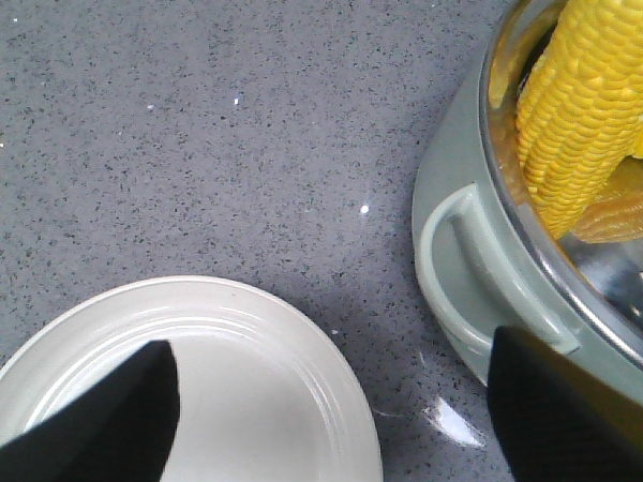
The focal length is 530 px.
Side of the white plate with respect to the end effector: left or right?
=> left
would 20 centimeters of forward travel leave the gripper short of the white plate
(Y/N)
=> N.
